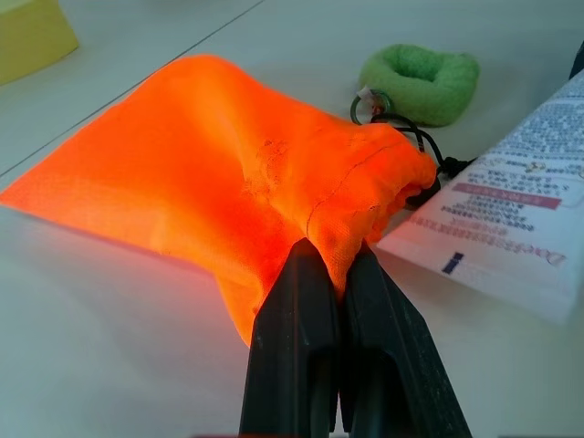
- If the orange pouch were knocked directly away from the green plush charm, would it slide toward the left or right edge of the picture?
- left
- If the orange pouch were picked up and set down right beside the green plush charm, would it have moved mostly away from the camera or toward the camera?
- away from the camera
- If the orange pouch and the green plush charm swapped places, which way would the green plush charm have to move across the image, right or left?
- left
